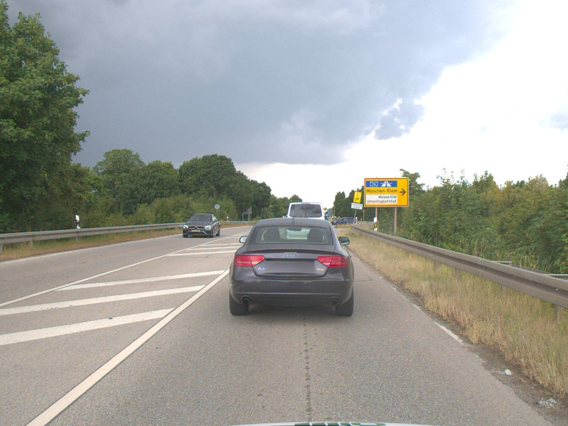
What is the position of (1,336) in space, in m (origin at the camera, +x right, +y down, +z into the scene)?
(-3.38, 1.41, 7.05)

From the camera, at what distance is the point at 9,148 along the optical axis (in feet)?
71.6

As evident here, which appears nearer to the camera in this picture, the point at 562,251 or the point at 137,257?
the point at 562,251

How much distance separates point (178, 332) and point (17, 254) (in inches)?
533

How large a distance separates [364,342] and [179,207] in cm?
5069

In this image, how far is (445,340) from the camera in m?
6.69

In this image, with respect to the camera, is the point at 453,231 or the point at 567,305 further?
the point at 453,231

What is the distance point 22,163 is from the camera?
75.4 feet

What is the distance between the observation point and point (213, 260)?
18158 mm

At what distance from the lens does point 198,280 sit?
12.7 meters

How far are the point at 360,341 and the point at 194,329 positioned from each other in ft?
7.09

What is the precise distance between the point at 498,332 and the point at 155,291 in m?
6.61

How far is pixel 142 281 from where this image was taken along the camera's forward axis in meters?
12.6

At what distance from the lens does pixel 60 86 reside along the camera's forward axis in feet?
76.0

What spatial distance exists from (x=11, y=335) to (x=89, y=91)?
19736 mm

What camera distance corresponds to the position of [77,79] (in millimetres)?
25008

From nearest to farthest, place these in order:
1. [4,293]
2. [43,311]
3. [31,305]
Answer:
1. [43,311]
2. [31,305]
3. [4,293]

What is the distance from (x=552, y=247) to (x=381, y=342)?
7294mm

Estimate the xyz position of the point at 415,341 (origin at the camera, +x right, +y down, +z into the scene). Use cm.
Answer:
(156, 146, 677)

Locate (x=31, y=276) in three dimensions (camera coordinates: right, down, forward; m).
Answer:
(-5.84, 1.39, 13.55)

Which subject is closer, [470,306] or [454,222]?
[470,306]

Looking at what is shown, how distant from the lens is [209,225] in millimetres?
35845

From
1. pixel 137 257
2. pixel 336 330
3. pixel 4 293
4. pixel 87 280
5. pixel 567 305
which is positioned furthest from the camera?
pixel 137 257
